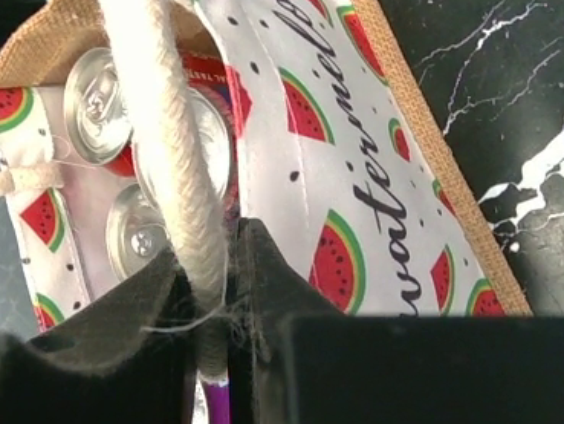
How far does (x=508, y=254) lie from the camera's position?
287mm

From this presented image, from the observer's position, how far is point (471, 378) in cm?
3.4

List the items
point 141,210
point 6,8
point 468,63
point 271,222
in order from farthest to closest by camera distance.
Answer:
point 6,8 > point 468,63 > point 141,210 > point 271,222

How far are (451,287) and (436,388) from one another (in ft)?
0.770

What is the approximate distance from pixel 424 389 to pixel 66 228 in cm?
27.8

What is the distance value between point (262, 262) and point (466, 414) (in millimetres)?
78

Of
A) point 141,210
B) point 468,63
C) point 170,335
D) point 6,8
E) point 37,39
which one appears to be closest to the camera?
point 170,335

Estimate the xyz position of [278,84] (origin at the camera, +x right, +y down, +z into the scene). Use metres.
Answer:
(-0.001, -0.044, 0.204)

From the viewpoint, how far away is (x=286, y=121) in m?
0.198

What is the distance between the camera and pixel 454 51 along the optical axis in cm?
28.7

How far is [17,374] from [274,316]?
0.163 ft

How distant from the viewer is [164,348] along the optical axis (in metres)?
0.086

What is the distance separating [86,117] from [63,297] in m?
0.086

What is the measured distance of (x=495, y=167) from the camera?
0.932ft

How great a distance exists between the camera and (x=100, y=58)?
264 millimetres

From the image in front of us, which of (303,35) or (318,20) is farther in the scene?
(318,20)

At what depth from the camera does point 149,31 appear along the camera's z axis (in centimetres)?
8.9

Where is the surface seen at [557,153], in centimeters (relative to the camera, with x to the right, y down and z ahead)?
(12.1, -2.6, 26.8)

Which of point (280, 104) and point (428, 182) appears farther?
point (428, 182)

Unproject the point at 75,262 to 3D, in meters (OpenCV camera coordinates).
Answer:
(-0.100, 0.024, 0.290)

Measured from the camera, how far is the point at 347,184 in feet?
0.709

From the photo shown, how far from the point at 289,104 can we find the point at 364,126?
54 mm

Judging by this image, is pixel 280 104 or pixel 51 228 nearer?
pixel 280 104
